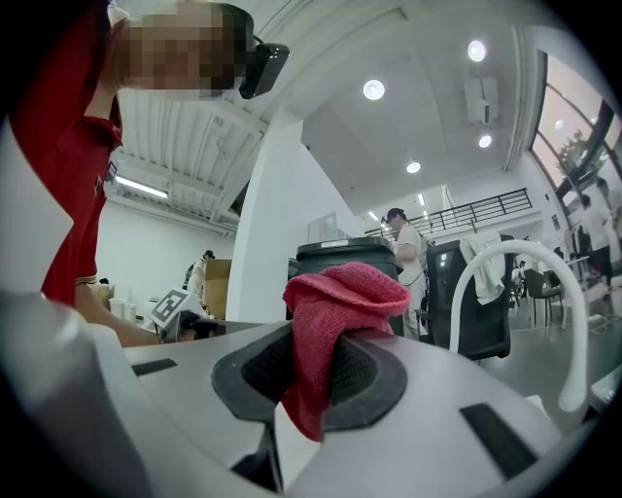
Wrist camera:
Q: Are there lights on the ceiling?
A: Yes, several lights are visible on the ceiling.
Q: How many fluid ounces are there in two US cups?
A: 16 US fluid ounces
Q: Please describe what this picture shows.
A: A wide-angle view from a gripper shows a red cloth between its jaws in a bright white indoor space, with a person in a red shirt close by, and chairs and other people in the background.
Q: closer to camera: the surface at [353, 137] or the surface at [228, 198]?
A: surface at [228, 198]
Q: Depth reading at the surface at [222, 343], in cm?
A: 6.1
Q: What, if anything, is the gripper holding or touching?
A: The gripper is holding a red cloth.
Q: closer to camera: the black bin near [345, 258] or the cloth near [334, 302]?
A: cloth
